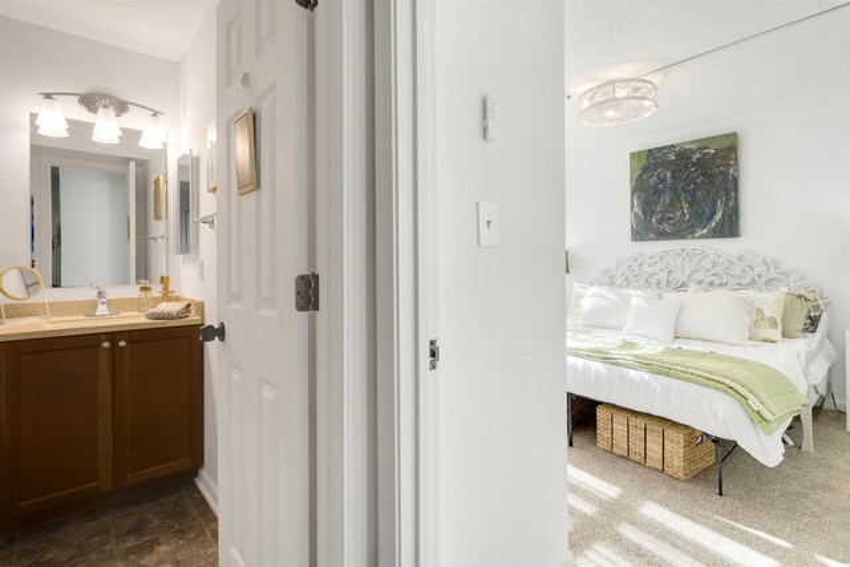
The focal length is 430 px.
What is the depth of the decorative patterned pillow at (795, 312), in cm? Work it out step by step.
Edges: (797, 294), (792, 338)
Actual span ≈ 33.6 cm
Span in pixels = sqrt((797 - 792)^2 + (338 - 294)^2) = 44 px
Distance from the camera = focal length * actual span / span in pixels = 430 * 33.6 / 44 = 328.4 cm
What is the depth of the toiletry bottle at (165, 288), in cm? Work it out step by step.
Edges: (164, 275), (165, 301)
Actual span ≈ 16.0 cm
Span in pixels = sqrt((165 - 164)^2 + (301 - 275)^2) = 26 px
Distance from the camera = focal length * actual span / span in pixels = 430 * 16.0 / 26 = 264.6 cm
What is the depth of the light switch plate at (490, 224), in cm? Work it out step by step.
Edges: (488, 202), (489, 246)
Actual span ≈ 12.6 cm
Span in pixels = sqrt((489 - 488)^2 + (246 - 202)^2) = 44 px
Distance from the camera = focal length * actual span / span in pixels = 430 * 12.6 / 44 = 123.1 cm
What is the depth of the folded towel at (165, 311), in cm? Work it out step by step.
Edges: (145, 313), (191, 310)
Actual span ≈ 24.8 cm
Span in pixels = sqrt((191 - 145)^2 + (313 - 310)^2) = 46 px
Distance from the camera = focal length * actual span / span in pixels = 430 * 24.8 / 46 = 231.8 cm
